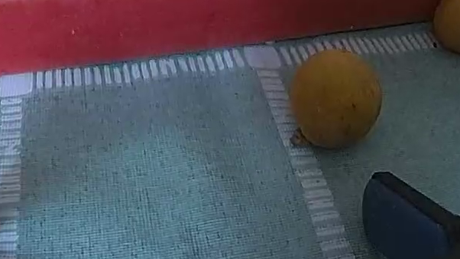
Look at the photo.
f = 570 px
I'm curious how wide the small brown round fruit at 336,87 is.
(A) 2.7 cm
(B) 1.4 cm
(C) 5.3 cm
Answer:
A
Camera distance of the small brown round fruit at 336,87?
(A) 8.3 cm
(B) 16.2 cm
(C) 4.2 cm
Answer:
B
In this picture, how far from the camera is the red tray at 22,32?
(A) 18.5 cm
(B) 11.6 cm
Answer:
A
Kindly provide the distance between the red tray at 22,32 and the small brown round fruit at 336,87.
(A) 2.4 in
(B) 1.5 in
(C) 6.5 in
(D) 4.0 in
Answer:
D
